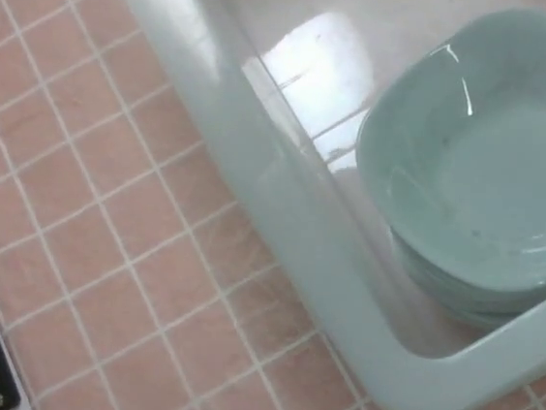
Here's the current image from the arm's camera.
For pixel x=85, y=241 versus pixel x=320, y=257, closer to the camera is pixel x=320, y=257.
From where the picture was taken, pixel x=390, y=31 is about 528 millimeters away.
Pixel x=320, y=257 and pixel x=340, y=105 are 203 millimeters apart.
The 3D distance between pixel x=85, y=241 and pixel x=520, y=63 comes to 272 millimeters.
